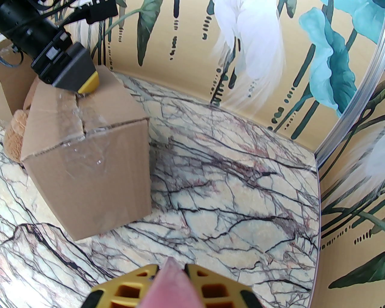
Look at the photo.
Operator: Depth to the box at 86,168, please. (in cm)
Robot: 20.1 cm
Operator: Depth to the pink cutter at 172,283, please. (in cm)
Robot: 6.5 cm
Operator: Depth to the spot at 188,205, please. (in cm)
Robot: 36.3 cm
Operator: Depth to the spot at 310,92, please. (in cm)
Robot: 44.6 cm
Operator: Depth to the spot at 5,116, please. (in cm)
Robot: 35.6 cm
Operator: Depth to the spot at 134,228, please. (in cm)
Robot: 32.0 cm
